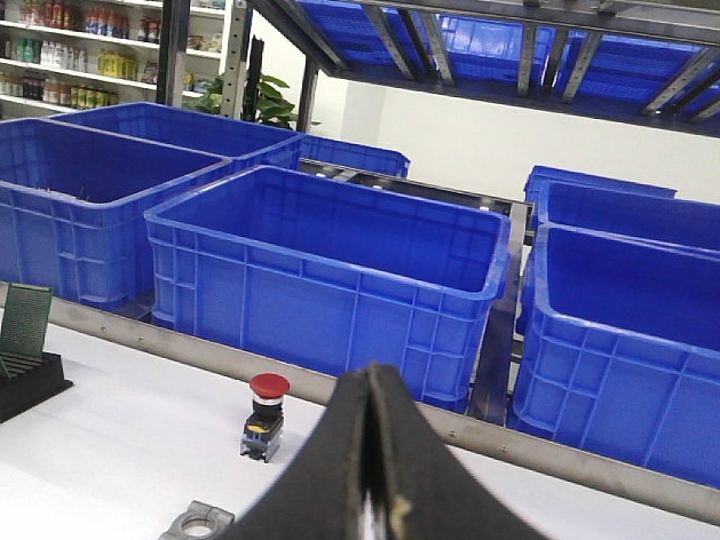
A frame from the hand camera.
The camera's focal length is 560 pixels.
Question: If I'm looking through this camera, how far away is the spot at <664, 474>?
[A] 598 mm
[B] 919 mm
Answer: [A] 598 mm

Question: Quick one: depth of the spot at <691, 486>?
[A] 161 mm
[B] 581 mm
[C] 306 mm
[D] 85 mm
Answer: [B] 581 mm

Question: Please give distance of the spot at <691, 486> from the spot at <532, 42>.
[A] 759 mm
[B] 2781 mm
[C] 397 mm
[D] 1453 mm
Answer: [D] 1453 mm

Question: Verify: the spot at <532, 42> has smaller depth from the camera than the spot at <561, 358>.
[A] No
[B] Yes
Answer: [A] No

